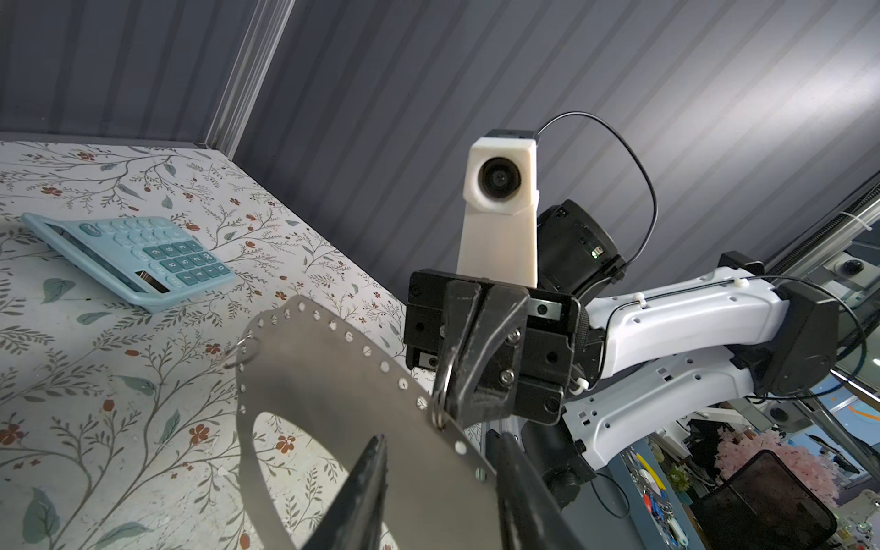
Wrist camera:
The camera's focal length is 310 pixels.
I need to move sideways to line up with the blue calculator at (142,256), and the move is 31.9 centimetres to the left.
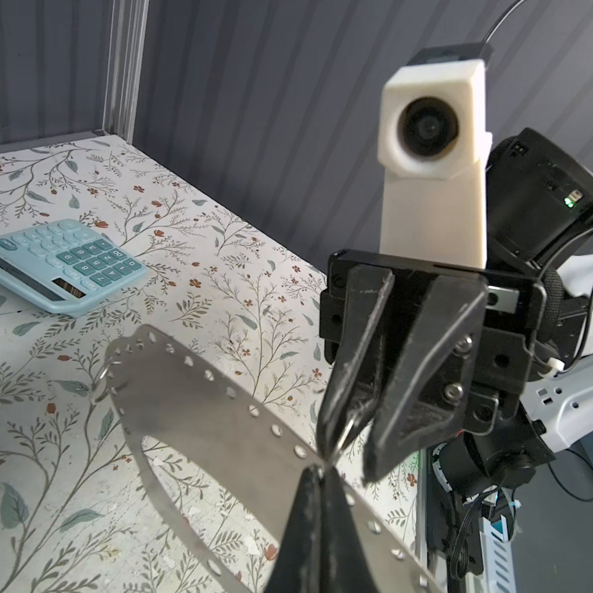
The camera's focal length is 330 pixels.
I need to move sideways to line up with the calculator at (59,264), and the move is 28.1 centimetres to the left.
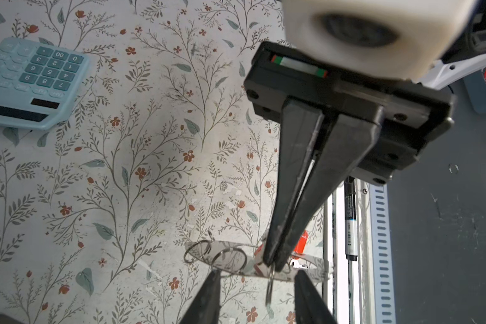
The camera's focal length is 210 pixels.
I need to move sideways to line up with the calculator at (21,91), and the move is 33.3 centimetres to the left.
